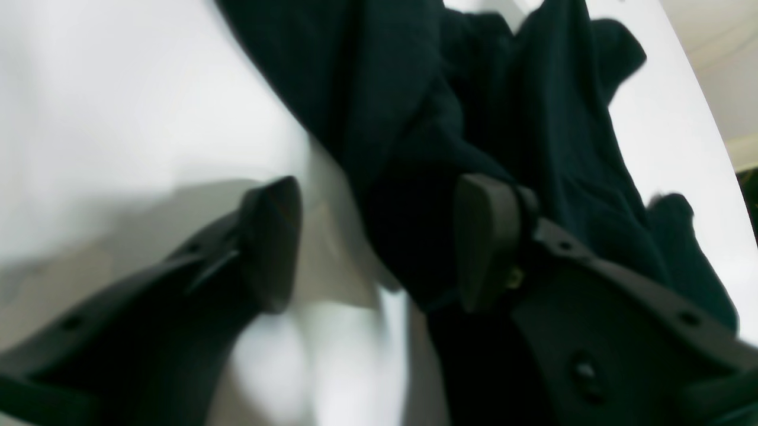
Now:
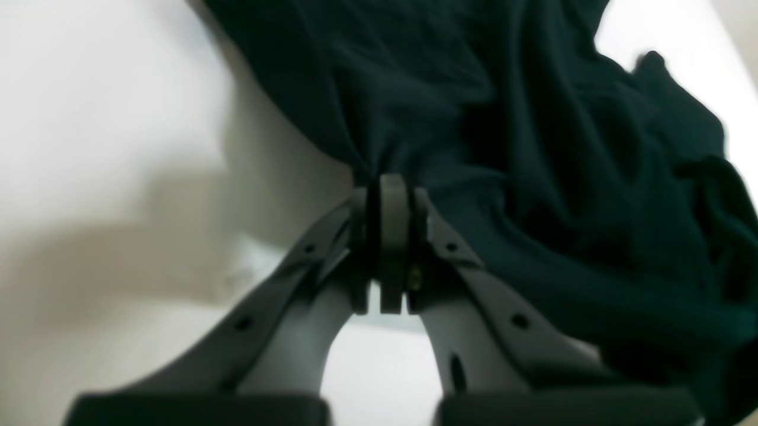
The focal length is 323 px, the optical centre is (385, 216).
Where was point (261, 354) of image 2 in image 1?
on the gripper
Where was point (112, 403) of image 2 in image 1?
on the gripper
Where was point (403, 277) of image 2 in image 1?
on the gripper
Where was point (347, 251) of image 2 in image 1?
on the gripper
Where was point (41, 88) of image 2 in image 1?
out of view
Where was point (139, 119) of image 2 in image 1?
out of view
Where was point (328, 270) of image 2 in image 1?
on the gripper
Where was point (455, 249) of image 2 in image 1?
on the gripper
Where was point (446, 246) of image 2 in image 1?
on the gripper
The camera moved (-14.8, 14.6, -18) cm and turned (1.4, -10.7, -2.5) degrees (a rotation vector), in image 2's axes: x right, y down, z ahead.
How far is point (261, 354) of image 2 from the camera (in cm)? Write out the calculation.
Match in image 1: it moves with the camera, so can't triangulate
Depth ≈ 5.5 cm
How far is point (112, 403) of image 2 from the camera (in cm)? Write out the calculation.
Match in image 1: it moves with the camera, so can't triangulate
Depth ≈ 4.0 cm
